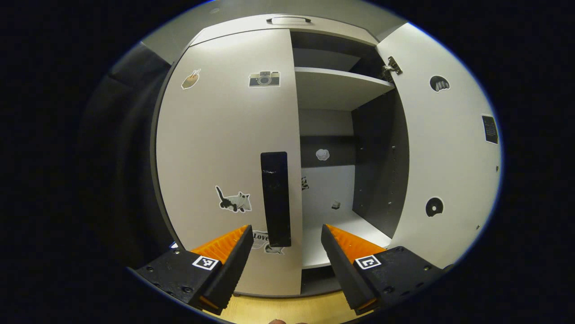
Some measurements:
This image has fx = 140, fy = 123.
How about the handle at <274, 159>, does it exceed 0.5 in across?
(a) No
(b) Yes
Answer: (b) Yes
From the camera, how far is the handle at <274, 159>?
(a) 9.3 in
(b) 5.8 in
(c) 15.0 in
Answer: (b) 5.8 in
